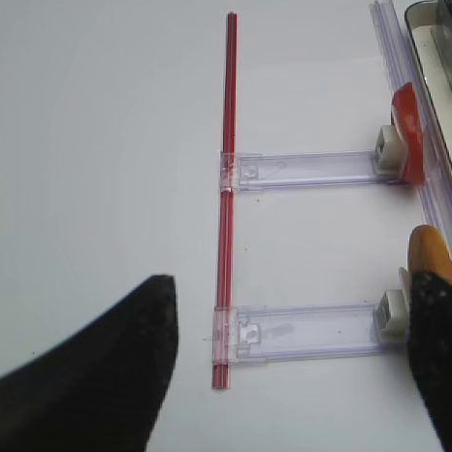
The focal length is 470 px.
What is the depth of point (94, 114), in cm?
45.1
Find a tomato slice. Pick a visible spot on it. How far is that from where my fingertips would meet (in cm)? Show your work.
Where the fingertips would meet: pixel (294, 306), depth ~ 12.1 cm
Tomato slice: pixel (406, 119), depth ~ 36.5 cm
Forward = object depth - fingertip depth = 36.5 - 12.1 = 24.4 cm
Right of the fingertips ~ 8.8 cm
Down from the fingertips ~ -8.7 cm
Total distance = sqrt(forward**2 + right**2 + down**2) = sqrt(24.4**2 + 8.8**2 + (-8.7)**2) = 27.4 cm
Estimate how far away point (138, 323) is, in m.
0.09
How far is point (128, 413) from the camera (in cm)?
8.9
